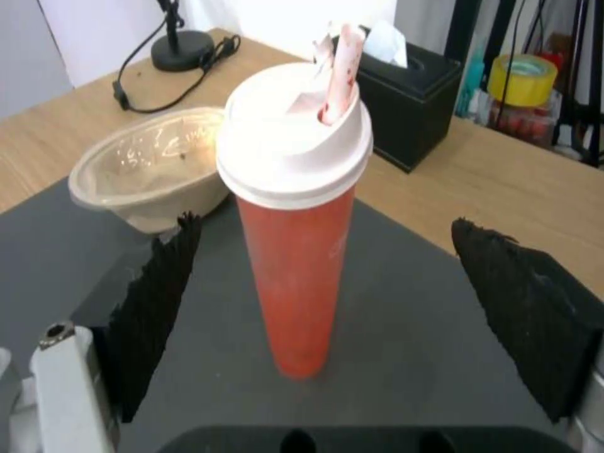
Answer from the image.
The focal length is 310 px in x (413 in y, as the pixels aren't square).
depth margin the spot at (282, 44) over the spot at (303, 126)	608 mm.
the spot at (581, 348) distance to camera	75 mm.
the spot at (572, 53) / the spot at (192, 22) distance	2141 mm.
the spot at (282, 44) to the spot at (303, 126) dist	681 mm.
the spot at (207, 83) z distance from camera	660 mm.
